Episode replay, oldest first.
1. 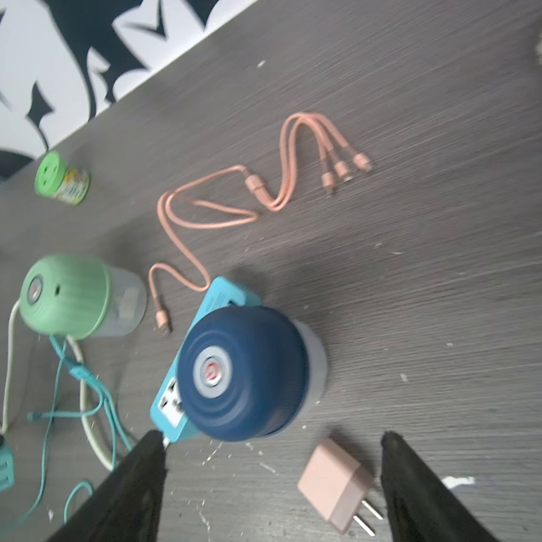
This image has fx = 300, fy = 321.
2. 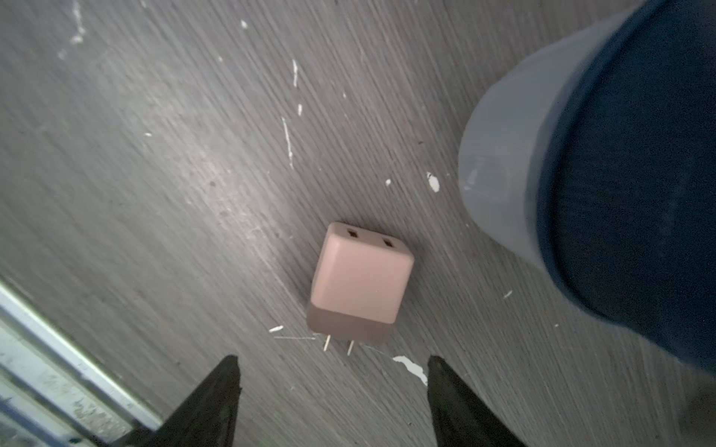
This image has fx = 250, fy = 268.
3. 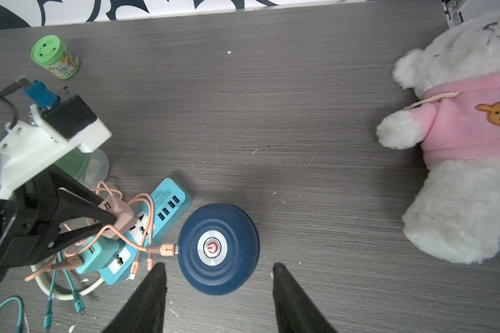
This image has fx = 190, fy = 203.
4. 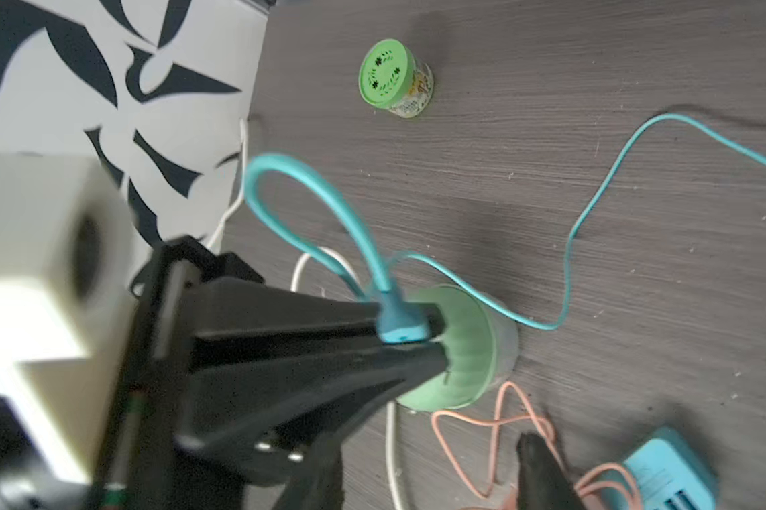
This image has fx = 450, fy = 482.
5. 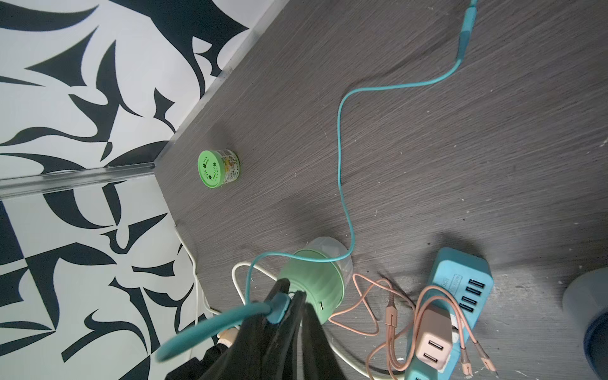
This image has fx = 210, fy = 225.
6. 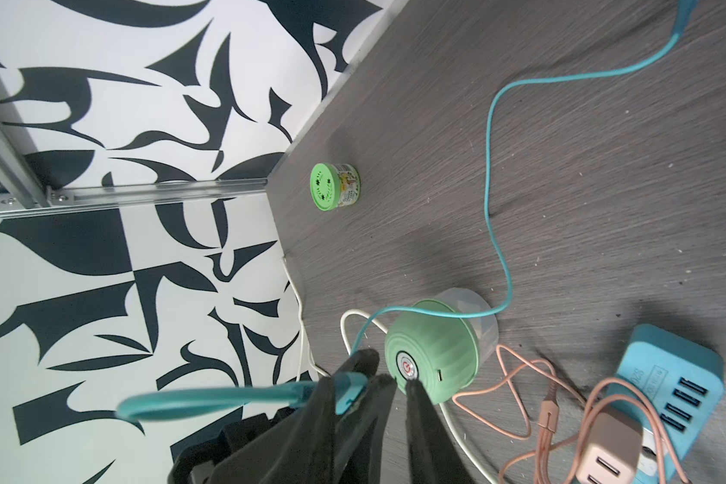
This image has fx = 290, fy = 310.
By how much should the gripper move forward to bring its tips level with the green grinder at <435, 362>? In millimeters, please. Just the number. 115
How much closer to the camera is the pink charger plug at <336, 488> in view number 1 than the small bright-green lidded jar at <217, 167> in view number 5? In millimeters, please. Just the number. 164
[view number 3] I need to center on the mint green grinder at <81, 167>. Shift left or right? left
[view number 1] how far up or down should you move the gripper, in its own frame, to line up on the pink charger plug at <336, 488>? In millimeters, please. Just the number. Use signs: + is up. -150
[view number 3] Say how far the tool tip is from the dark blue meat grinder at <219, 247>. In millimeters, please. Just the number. 89
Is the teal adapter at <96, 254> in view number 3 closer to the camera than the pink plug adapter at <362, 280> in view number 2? no
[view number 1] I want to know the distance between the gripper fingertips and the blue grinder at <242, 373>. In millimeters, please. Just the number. 91
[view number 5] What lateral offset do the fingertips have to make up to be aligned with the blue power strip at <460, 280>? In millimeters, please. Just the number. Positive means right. 184
